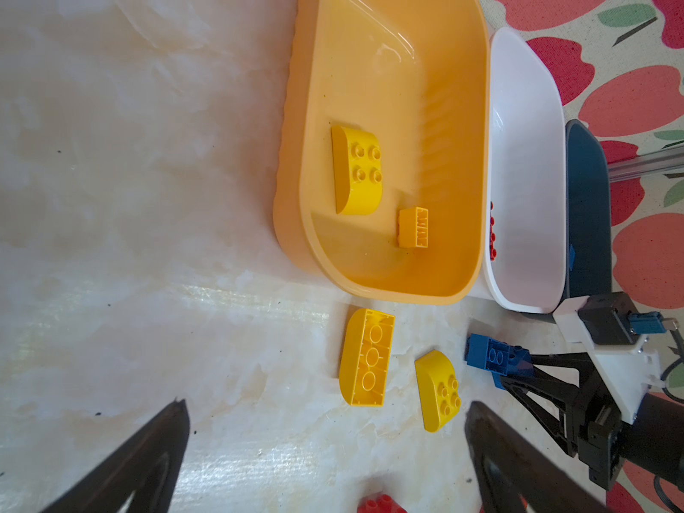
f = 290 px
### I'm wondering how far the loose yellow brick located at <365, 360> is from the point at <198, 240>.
0.139 m.

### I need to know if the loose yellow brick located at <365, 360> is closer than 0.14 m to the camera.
No.

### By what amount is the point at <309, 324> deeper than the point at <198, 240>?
0.043 m.

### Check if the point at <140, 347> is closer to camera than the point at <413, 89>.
Yes.

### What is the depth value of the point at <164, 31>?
0.160 m.

